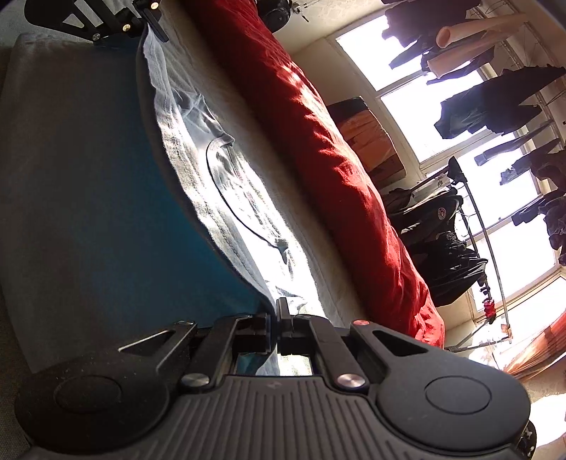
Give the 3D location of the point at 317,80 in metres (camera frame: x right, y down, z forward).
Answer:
(0.408, -1.514, 2.102)

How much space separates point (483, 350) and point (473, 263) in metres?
0.856

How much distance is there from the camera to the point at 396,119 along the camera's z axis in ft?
6.569

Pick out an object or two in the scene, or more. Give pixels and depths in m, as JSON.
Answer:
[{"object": "blue shirt", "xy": [105, 197], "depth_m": 0.149}]

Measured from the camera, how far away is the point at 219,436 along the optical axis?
3.9 centimetres

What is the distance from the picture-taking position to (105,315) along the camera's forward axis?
12.2cm

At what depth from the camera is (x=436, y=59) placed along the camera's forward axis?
1157 mm

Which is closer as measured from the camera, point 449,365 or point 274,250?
point 449,365

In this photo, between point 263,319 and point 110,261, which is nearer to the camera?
point 263,319

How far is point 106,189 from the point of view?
0.151 metres

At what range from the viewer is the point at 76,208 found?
0.130 meters

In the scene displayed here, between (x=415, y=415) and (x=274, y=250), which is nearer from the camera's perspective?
(x=415, y=415)

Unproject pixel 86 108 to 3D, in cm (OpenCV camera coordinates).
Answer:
(-15.4, -11.1, 15.5)

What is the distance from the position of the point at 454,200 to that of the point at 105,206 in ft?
5.233

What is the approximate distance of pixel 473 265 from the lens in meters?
1.347

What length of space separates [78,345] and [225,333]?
99mm

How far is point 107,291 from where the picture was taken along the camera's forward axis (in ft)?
0.421

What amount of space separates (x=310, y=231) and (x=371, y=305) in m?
0.252
